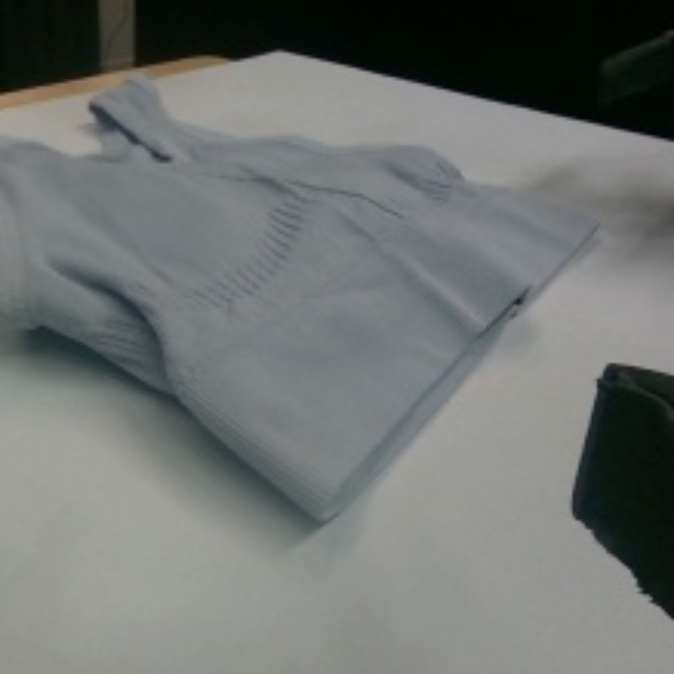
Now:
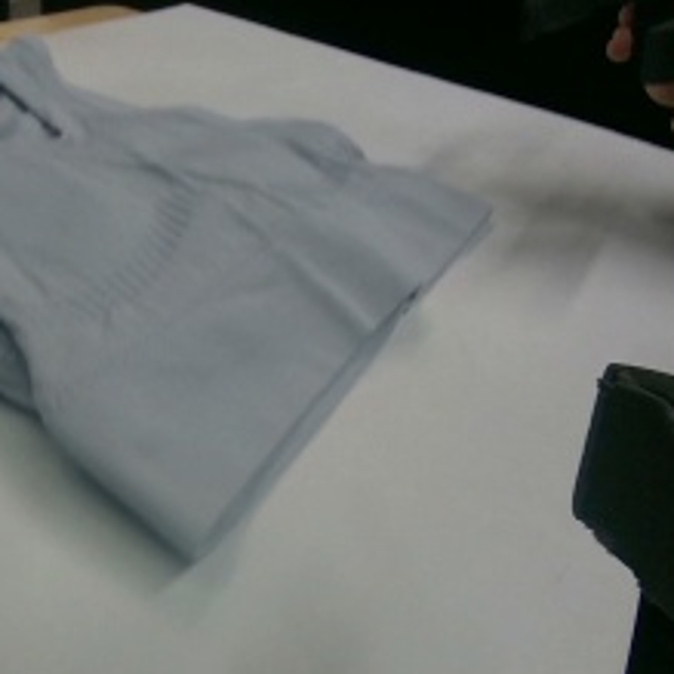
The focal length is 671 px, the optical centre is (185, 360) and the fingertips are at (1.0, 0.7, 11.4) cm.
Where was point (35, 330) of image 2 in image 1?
[167, 313]
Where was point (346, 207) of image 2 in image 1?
[448, 220]
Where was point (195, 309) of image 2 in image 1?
[311, 302]
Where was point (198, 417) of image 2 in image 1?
[319, 396]
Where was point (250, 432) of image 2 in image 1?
[368, 414]
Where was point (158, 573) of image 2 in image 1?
[287, 533]
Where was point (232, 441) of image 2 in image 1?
[352, 420]
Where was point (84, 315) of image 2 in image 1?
[209, 303]
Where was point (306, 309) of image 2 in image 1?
[416, 307]
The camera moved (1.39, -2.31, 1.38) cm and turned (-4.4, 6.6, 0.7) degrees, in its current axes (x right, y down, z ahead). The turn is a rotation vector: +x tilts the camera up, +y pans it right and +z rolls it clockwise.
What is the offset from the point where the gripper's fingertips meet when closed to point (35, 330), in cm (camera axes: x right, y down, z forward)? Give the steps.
In image 1: (167, 313)
Lens distortion: small
Without the rotation = (167, 313) rotated by (4.4, -6.6, -0.7) degrees = (88, 261)
Parallax in y = 261 - 330 = -69 px
Pixels from centre = 261 - 360 = -99 px
Depth = (focal length * move down - pixels from centre * move ahead) / parallax = (671 * (-2.31) - (-99) * 1.38) / (-69) = (-1550.01 - (-136.62)) / (-69) = -1413.39 / (-69) = 20.5 cm
Right of the camera = (x - centre x) * depth / focal length = (35 - 185) * 20.5 / 671 = -4.6 cm
Down from the camera = (y - centre y) * depth / focal length = (330 - 360) * 20.5 / 671 = -0.9 cm
Offset = (right, down, depth) - fingertips = (-4.6, -0.9, 20.5) - (1.0, 0.7, 11.4) = (-5.6, -1.6, 9.1) cm
Between the fingers? no
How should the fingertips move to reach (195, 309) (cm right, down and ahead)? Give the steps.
In image 1: (311, 302)
Lens distortion: small
Without the rotation = (311, 302) rotated by (4.4, -6.6, -0.7) degrees = (232, 250)
Parallax in y = 250 - 309 = -59 px
Pixels from centre = 250 - 360 = -110 px
Depth = (focal length * move down - pixels from centre * move ahead) / parallax = (671 * (-2.31) - (-110) * 1.38) / (-59) = (-1550.01 - (-151.8)) / (-59) = -1398.21 / (-59) = 23.7 cm
Right of the camera = (x - centre x) * depth / focal length = (195 - 185) * 23.7 / 671 = 0.4 cm
Down from the camera = (y - centre y) * depth / focal length = (309 - 360) * 23.7 / 671 = -1.8 cm
Offset = (right, down, depth) - fingertips = (0.4, -1.8, 23.7) - (1.0, 0.7, 11.4) = (-0.6, -2.5, 12.3) cm
Between the fingers? no
